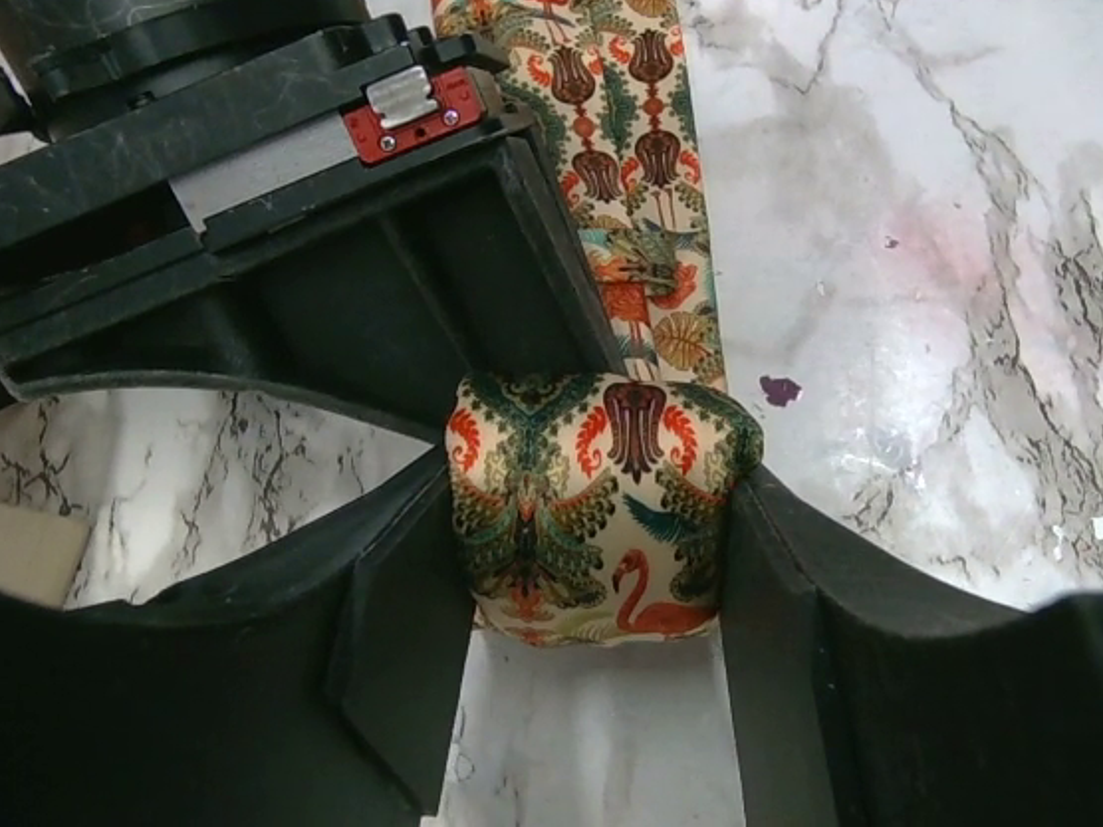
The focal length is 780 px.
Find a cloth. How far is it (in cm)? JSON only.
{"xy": [594, 480], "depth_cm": 11.2}
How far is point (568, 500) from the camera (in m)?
0.112
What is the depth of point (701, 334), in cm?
18.8
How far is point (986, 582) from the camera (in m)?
0.164
